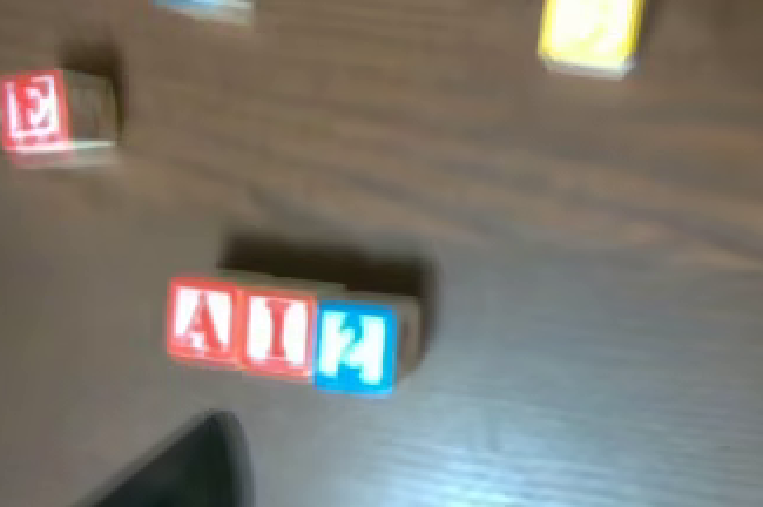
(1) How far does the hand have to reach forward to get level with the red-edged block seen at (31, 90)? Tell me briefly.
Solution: 0.215 m along the approach axis.
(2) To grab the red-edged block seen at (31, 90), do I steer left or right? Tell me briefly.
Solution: Left, no doubt.
